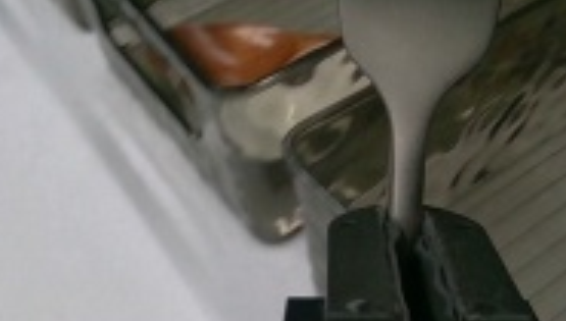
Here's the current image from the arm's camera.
the point at column 350, row 230 distance from lens: 93 millimetres
the point at column 445, row 44 distance from lens: 94 millimetres
the point at column 374, row 145 distance from lens: 204 millimetres
the point at column 273, row 7 distance from lens: 348 millimetres
the point at column 151, row 255 distance from lens: 251 millimetres
the point at column 261, row 99 distance from lens: 199 millimetres
